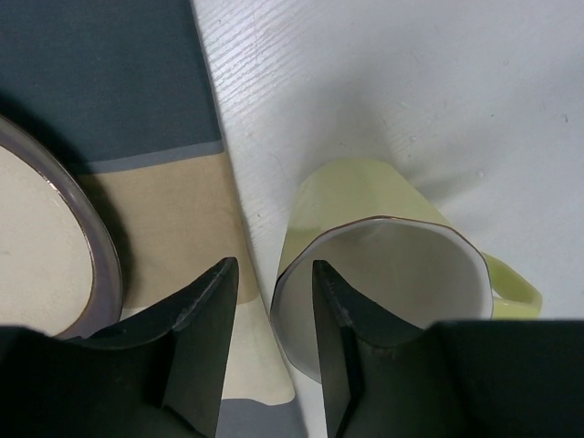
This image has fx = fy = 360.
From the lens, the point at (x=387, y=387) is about 5 cm away.
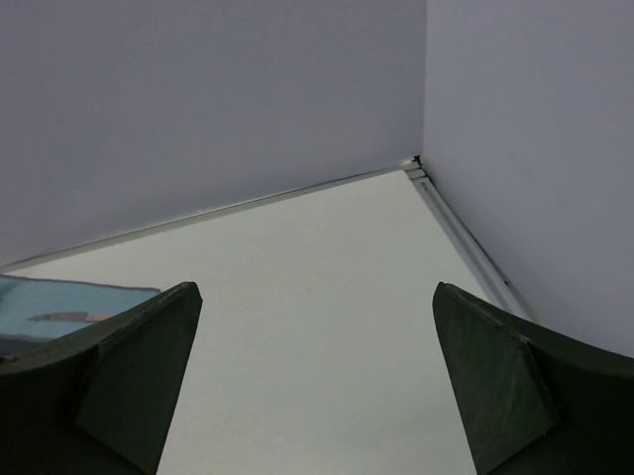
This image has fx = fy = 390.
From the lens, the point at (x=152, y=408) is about 11 cm away.
